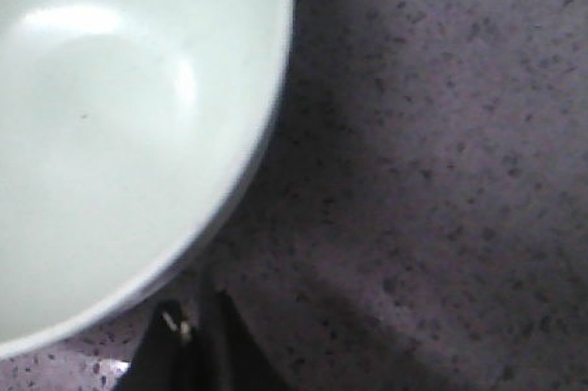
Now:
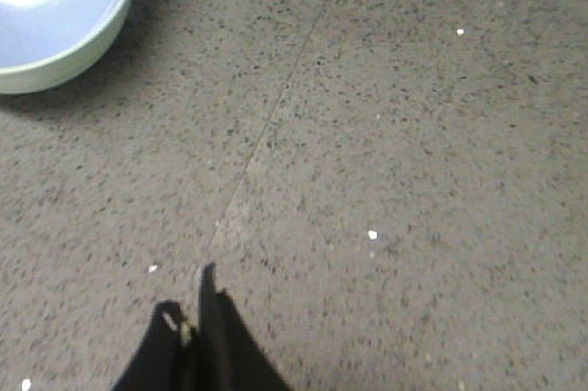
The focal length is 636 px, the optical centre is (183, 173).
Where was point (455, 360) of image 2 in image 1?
out of view
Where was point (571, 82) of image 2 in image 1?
out of view
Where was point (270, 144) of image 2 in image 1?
out of view
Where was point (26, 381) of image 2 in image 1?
out of view
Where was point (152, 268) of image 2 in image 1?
out of view
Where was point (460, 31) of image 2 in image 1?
out of view
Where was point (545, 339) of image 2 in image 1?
out of view
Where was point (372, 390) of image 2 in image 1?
out of view
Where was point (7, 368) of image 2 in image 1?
out of view
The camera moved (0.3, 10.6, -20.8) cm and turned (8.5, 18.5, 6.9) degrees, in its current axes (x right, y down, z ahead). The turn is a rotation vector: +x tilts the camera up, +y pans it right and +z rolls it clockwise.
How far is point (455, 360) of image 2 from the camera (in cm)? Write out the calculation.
In image 1: out of view, so can't triangulate
Estimated depth ~ 29.6 cm
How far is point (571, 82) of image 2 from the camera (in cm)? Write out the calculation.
In image 1: out of view, so can't triangulate
Estimated depth ~ 35.5 cm
